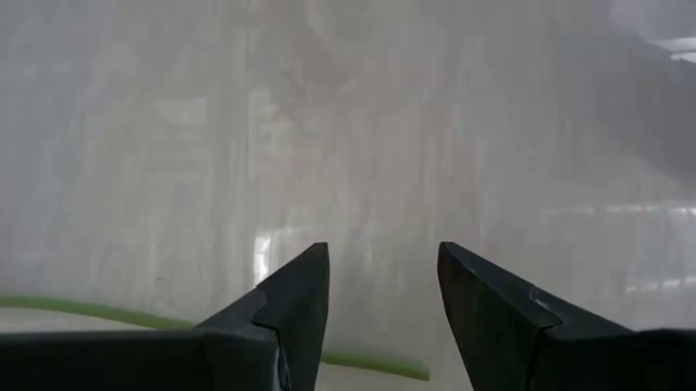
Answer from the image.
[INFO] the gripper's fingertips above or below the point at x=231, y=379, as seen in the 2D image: above
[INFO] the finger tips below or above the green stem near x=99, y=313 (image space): above
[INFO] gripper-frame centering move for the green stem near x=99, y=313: left by 0.115 m, down by 0.039 m
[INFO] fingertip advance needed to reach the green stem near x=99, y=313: 0.023 m
